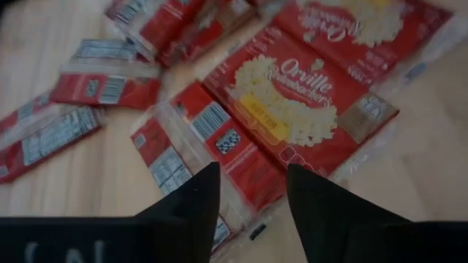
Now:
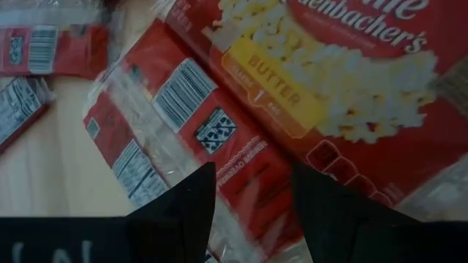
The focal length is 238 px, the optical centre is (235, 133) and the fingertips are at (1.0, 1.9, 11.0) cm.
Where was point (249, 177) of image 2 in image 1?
[246, 166]
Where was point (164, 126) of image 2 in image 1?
[195, 138]
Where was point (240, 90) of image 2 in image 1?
[243, 120]
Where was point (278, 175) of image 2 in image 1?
[262, 165]
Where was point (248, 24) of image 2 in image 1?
[250, 88]
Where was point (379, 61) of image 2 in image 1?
[313, 108]
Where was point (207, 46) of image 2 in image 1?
[226, 96]
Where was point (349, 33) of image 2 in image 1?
[300, 96]
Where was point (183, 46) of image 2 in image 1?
[211, 95]
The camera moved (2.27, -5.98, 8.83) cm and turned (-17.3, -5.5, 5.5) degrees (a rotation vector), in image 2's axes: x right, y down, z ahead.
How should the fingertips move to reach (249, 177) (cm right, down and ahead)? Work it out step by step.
In image 1: (246, 166)
Lens distortion: small
Corrected for the turn = (246, 166) rotated by (17.3, 5.5, -5.5) degrees = (269, 91)
Disparity in y = 91 - 177 = -86 px
Pixels from centre = 91 - 133 = -42 px
Depth = (focal length * move down - pixels from centre * move ahead) / disparity = (238 * (-5.98) - (-42) * 8.83) / (-86) = (-1423.24 - (-370.86)) / (-86) = -1052.38 / (-86) = 12.2 cm
Right of the camera = (x - centre x) * depth / focal length = (249 - 235) * 12.2 / 238 = 0.7 cm
Down from the camera = (y - centre y) * depth / focal length = (177 - 133) * 12.2 / 238 = 2.3 cm
From the fingertips = (right, down, depth) - fingertips = (0.7, 2.3, 12.2) - (1.0, 1.9, 11.0) = (-0.3, 0.4, 1.2) cm
Between the fingers? maybe
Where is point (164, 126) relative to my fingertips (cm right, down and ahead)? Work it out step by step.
In image 1: (195, 138)
Lens distortion: small
Corrected for the turn = (195, 138) rotated by (17.3, 5.5, -5.5) degrees = (214, 68)
Disparity in y = 68 - 126 = -58 px
Pixels from centre = 68 - 133 = -65 px
Depth = (focal length * move down - pixels from centre * move ahead) / disparity = (238 * (-5.98) - (-65) * 8.83) / (-58) = (-1423.24 - (-573.95)) / (-58) = -849.29 / (-58) = 14.6 cm
Right of the camera = (x - centre x) * depth / focal length = (164 - 235) * 14.6 / 238 = -4.4 cm
Down from the camera = (y - centre y) * depth / focal length = (126 - 133) * 14.6 / 238 = -0.4 cm
From the fingertips = (right, down, depth) - fingertips = (-4.4, -0.4, 14.6) - (1.0, 1.9, 11.0) = (-5.4, -2.3, 3.6) cm
Between the fingers? no
